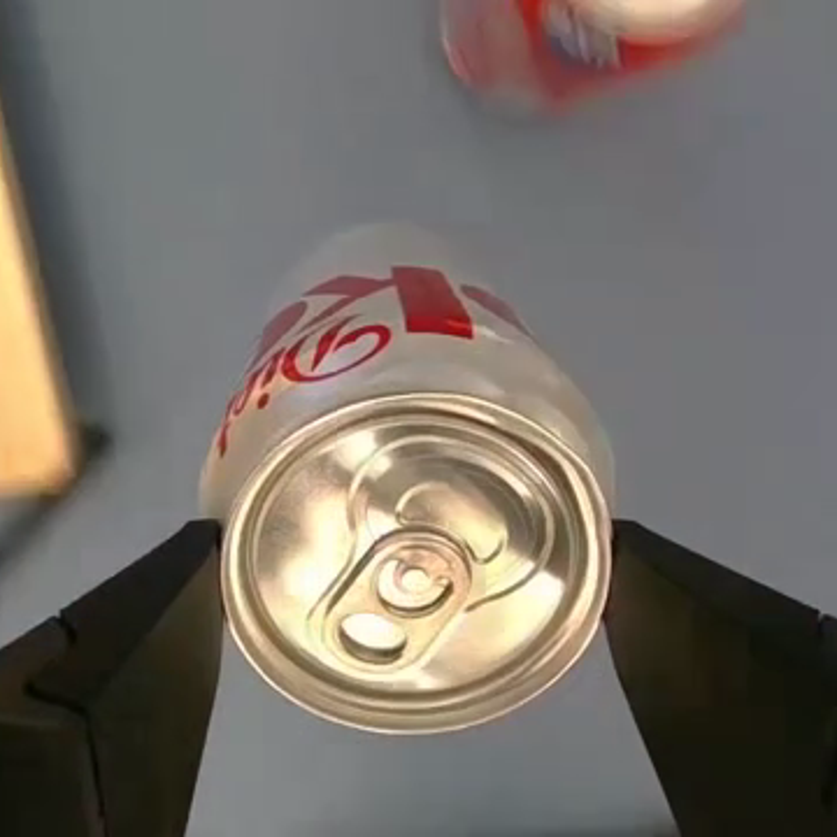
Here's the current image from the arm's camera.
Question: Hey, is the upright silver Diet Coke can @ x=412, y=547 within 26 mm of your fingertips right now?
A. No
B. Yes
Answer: B. Yes

